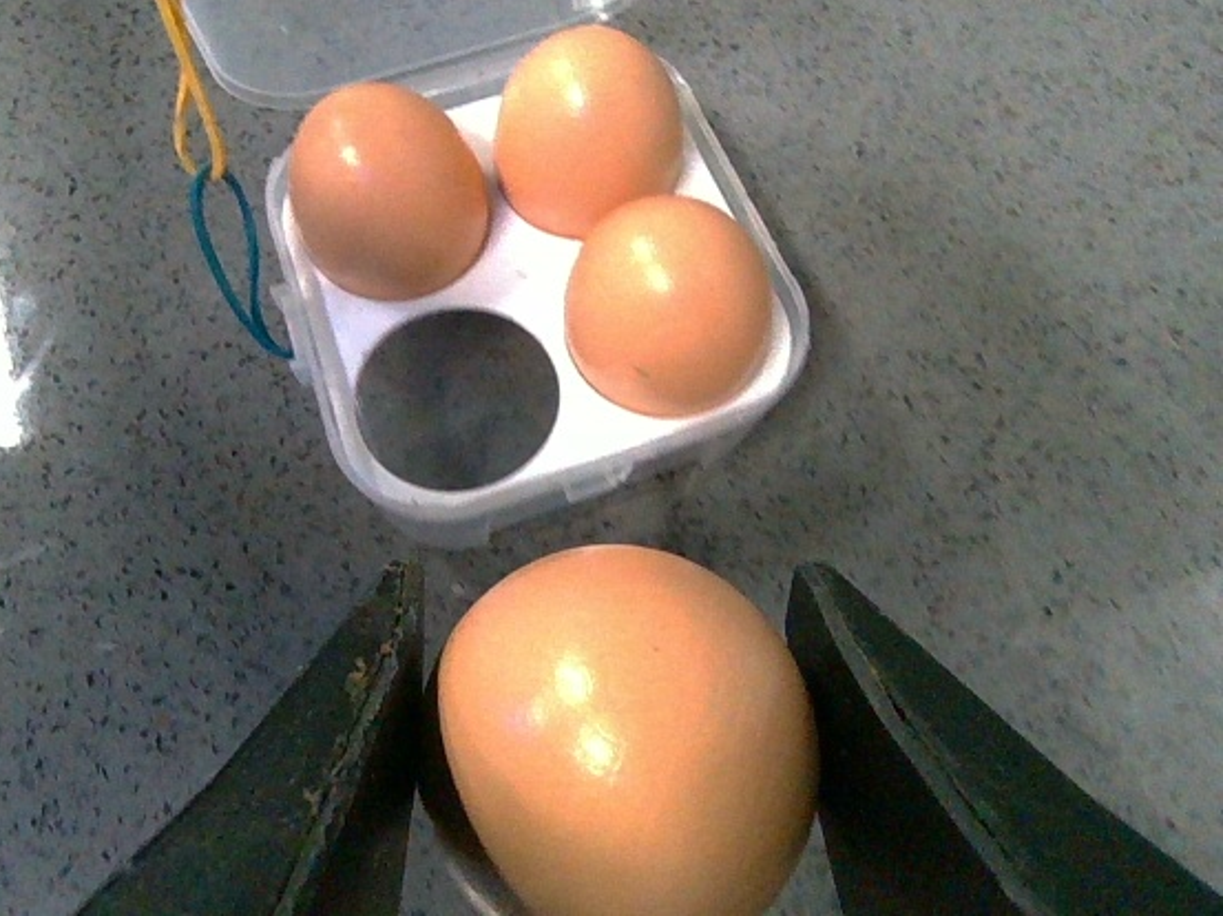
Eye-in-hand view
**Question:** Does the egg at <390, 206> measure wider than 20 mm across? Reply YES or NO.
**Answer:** YES.

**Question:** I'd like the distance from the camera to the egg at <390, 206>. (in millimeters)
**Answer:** 176 mm.

